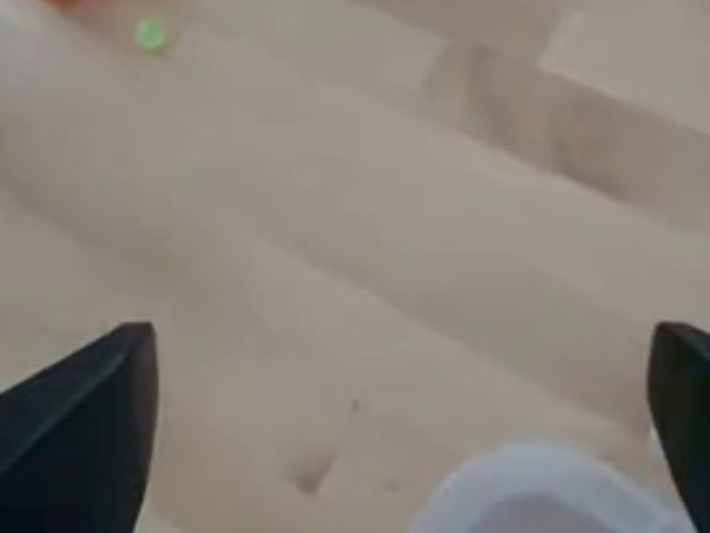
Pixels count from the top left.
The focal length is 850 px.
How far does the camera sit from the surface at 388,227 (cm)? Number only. 42.0
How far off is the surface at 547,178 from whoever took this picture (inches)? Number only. 16.0
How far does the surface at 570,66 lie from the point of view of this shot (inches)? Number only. 16.5
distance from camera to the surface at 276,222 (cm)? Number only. 43.6
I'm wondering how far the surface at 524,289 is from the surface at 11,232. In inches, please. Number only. 11.3
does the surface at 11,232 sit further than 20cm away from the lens yes
